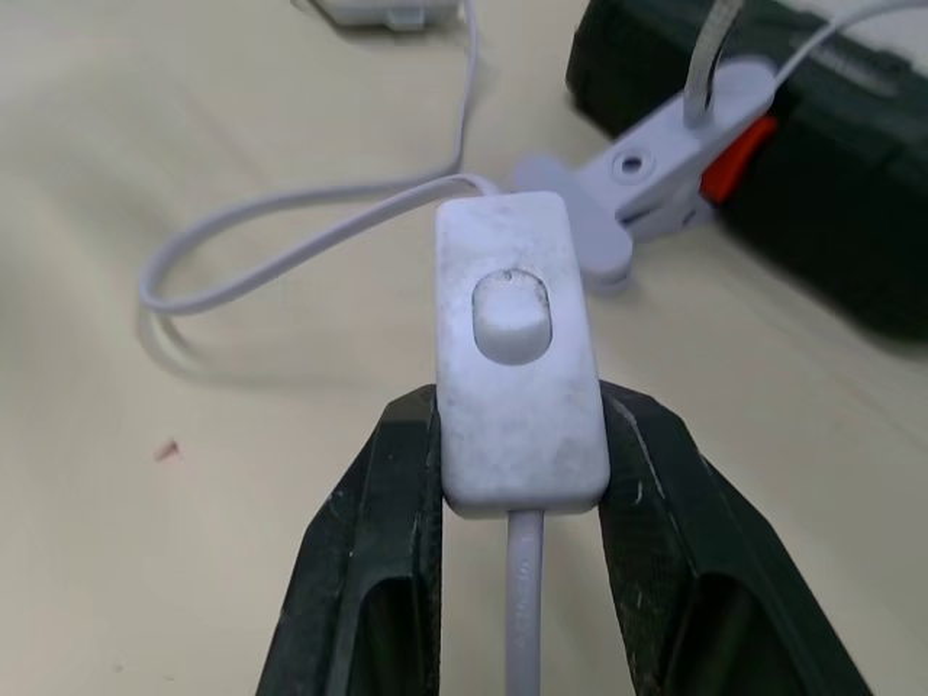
Teleop here, how wide is the switch so I can set the jaws? Reply in plain English.

Width-wise, the switch comes in at 0.5 in.

